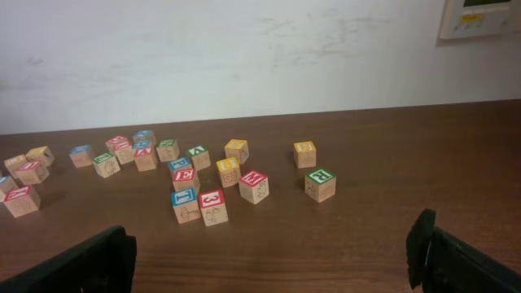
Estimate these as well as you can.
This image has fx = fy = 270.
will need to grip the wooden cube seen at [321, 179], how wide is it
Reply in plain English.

Something like 3.8 cm.

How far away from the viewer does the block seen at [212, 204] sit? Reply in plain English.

The camera is 32.8 cm from the block seen at [212, 204].

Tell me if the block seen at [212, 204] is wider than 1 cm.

Yes.

